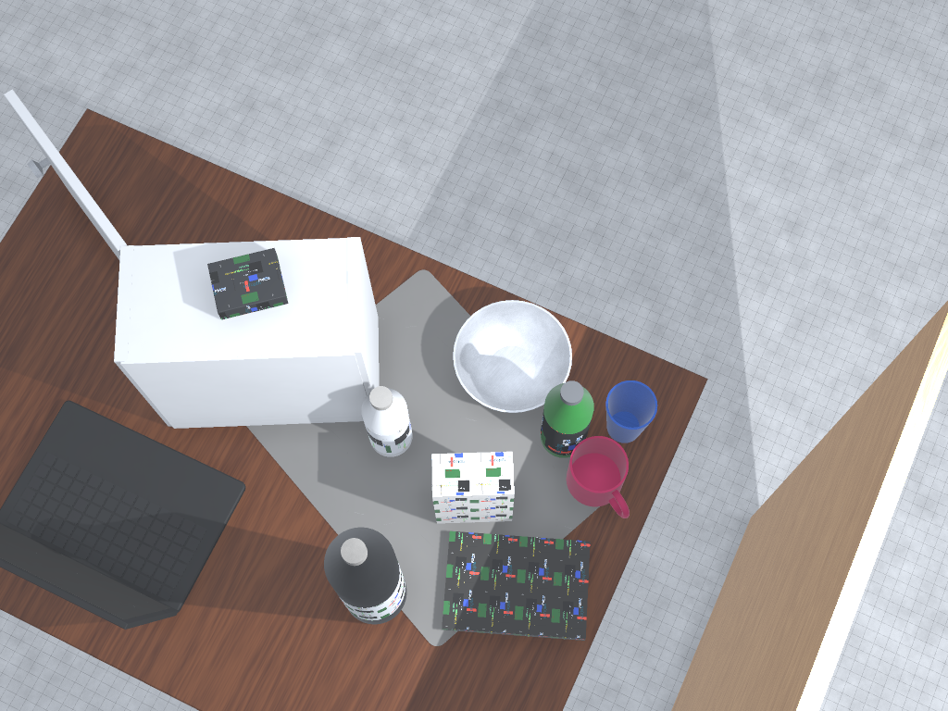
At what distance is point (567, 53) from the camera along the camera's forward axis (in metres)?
2.81

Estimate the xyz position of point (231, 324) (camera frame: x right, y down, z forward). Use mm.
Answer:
(-304, -39, 1630)

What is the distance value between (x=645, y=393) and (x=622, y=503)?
0.16 metres

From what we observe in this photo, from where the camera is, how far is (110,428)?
1879mm

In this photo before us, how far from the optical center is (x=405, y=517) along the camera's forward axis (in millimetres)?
1842

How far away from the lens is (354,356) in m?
1.62

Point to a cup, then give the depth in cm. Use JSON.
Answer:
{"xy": [629, 410], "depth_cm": 188.1}

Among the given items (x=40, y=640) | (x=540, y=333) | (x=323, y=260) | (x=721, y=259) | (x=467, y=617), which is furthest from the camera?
(x=721, y=259)

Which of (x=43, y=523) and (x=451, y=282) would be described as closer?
(x=43, y=523)

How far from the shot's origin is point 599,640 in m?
2.40

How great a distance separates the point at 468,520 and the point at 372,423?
0.21 m

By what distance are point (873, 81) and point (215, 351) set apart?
1.76 metres

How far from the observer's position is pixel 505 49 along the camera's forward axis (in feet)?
9.25

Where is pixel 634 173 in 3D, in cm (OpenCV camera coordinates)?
(33.6, -38.1, 271.8)

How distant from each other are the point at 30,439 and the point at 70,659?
684 mm

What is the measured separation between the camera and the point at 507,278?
2.64 metres

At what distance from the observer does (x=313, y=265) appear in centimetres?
165.6

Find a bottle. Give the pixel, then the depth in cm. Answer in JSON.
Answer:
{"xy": [566, 418], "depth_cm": 171.5}

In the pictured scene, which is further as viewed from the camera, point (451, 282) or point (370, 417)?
point (451, 282)
